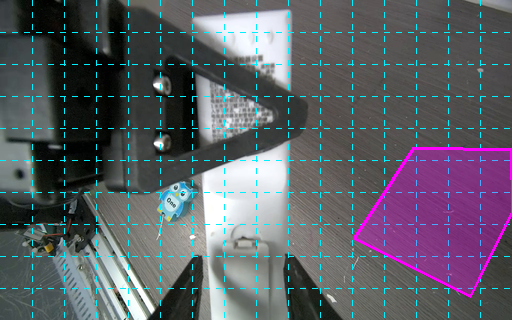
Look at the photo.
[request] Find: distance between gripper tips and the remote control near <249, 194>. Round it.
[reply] Approximately 3 cm.
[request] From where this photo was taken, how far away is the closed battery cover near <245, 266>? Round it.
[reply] Approximately 10 cm.
